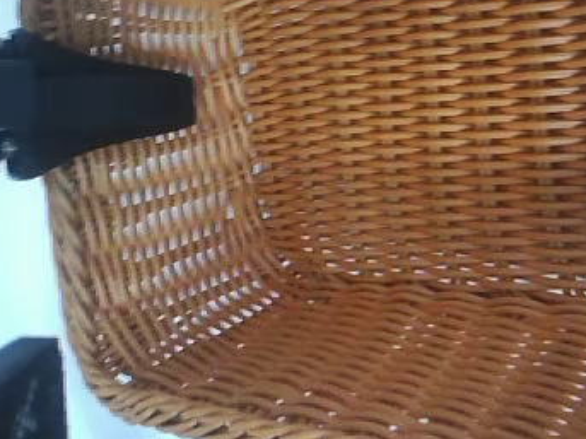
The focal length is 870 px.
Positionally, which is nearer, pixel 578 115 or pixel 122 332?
pixel 578 115

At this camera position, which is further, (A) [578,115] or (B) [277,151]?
(B) [277,151]

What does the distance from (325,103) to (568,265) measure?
11.9 centimetres

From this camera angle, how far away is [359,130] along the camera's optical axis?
1.095 feet

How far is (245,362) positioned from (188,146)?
0.09 metres

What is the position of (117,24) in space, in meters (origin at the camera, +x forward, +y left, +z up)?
(0.344, 0.067, 0.075)

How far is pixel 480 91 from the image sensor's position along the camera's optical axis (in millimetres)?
291

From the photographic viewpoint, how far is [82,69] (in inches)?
12.40

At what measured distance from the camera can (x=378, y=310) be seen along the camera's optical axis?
328 millimetres

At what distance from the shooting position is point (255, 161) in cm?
37.8

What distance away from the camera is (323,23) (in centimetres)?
33.9

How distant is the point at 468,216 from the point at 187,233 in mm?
123

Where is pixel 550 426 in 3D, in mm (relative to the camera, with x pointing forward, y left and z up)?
(233, -69, -55)

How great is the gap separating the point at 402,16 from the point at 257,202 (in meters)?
0.11

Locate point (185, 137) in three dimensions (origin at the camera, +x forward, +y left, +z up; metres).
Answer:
(0.364, 0.044, 0.034)

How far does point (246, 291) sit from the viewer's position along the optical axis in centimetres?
37.4

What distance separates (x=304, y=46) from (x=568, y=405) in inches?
6.97

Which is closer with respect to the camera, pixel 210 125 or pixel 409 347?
pixel 409 347

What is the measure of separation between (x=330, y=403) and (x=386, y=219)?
0.259ft

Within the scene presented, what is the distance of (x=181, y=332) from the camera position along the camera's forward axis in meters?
0.36

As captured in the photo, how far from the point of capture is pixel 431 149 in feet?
1.02
